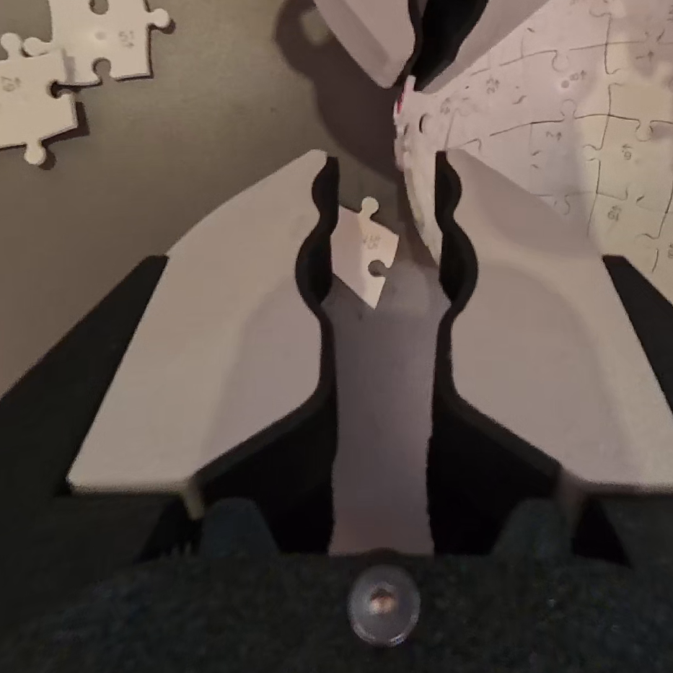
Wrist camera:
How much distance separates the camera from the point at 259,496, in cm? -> Looks like 7.6 cm.
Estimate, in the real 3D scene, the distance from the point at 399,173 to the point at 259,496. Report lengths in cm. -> approx 13.8 cm
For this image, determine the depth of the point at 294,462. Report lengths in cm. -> About 7.7 cm from the camera.
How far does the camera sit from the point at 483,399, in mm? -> Around 73 mm.
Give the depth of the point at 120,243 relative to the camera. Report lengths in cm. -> Around 18.7 cm.
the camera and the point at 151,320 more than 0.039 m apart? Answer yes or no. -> Yes.
